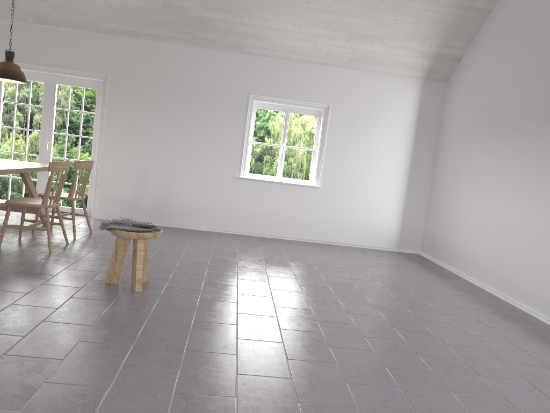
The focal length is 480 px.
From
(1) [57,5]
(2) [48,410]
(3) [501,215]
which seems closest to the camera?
(2) [48,410]

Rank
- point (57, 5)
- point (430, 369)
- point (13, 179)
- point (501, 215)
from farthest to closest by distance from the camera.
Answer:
1. point (13, 179)
2. point (57, 5)
3. point (501, 215)
4. point (430, 369)

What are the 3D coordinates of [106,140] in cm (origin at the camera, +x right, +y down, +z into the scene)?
(-244, -95, 689)

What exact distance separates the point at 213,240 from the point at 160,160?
1.50 meters

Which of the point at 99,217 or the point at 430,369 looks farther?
the point at 99,217

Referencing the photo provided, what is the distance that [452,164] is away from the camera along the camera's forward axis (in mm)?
6675

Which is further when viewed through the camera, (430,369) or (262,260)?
(262,260)

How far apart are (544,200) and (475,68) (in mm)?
2473

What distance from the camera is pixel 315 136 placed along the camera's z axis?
288 inches

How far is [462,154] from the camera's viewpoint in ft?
21.0

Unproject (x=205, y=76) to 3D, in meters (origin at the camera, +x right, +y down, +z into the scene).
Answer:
(-1.00, -1.88, 6.91)

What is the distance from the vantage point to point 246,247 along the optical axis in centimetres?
620

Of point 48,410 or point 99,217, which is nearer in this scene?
point 48,410

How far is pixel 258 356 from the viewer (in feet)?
9.33

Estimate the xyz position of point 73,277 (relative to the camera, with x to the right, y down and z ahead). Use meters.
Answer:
(-1.68, 0.59, 3.97)

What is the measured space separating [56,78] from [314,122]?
12.6 ft

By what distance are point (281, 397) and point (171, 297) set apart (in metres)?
1.65

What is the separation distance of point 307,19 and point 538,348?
4.74m

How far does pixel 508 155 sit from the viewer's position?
5322 mm

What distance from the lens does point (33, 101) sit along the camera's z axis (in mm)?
6962

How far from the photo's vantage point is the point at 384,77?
7106 mm

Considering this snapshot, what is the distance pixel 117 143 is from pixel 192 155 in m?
1.07

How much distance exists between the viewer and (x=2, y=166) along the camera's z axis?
5.09m
